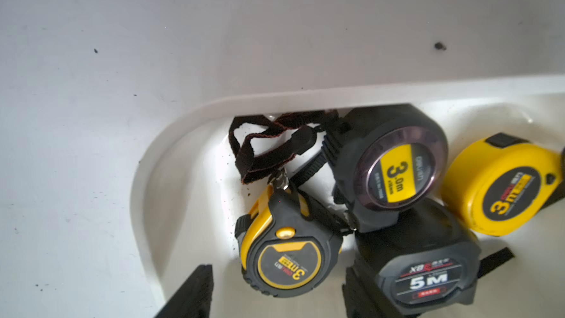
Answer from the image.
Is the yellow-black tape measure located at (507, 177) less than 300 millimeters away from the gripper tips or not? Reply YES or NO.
YES.

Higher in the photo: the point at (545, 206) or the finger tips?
The point at (545, 206).

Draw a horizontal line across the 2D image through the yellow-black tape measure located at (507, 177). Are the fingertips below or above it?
Below.

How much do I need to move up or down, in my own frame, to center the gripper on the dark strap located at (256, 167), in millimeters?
up by 26

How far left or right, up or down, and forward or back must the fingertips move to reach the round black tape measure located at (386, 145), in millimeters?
right by 49 / up by 45 / forward by 28

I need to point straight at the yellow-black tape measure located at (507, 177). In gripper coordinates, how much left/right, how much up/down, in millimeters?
right by 127 / up by 22

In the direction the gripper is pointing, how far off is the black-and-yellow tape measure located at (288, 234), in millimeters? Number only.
26

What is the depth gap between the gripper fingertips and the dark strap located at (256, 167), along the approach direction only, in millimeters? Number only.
40

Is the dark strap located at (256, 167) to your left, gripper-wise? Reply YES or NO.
YES.

